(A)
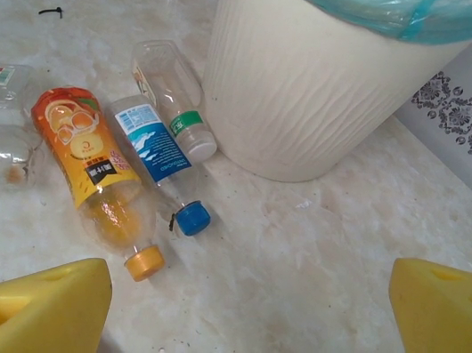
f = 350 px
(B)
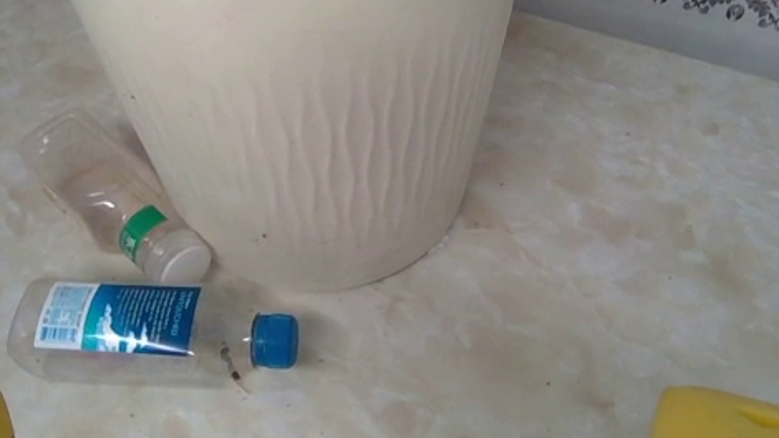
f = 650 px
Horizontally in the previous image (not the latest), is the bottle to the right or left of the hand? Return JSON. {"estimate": "left"}
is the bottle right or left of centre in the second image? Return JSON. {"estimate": "left"}
